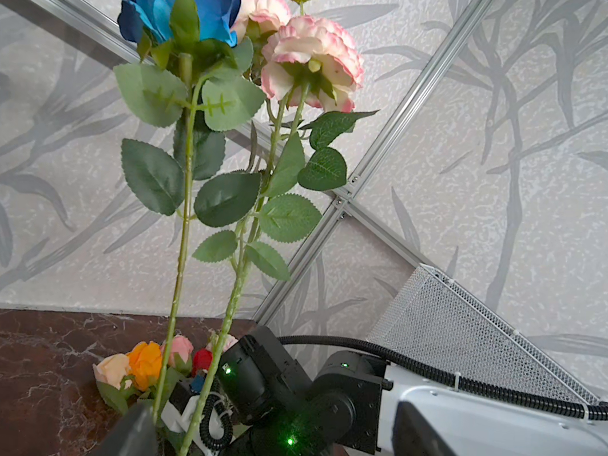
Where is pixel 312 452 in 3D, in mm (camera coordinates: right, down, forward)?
(5, 188, 360)

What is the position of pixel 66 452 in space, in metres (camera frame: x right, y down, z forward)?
(-0.270, 0.236, 0.429)

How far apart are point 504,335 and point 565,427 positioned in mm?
424

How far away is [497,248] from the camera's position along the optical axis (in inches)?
30.57

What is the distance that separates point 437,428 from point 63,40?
539 mm

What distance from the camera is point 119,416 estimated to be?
51.0 centimetres

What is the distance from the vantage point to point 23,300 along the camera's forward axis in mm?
559

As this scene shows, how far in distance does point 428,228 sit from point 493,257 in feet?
0.44

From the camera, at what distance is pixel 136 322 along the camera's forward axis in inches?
26.45

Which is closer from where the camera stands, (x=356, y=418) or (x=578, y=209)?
(x=356, y=418)

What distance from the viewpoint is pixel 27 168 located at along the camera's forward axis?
0.47 metres

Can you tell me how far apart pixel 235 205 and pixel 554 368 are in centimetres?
66.7

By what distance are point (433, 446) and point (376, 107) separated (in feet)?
2.77

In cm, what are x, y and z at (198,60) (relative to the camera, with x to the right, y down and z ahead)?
(-5.8, -8.6, 20.2)

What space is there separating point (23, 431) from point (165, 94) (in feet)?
1.38

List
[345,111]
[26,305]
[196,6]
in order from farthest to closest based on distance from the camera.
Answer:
[26,305]
[345,111]
[196,6]

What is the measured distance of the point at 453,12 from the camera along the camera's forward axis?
848mm

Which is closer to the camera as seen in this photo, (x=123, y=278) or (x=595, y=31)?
(x=123, y=278)

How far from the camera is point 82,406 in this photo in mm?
484

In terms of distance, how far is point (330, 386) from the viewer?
0.35m

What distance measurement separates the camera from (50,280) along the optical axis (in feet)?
1.89

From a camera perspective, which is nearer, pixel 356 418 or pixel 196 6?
pixel 196 6

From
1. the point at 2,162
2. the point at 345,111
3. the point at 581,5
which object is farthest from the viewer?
the point at 581,5
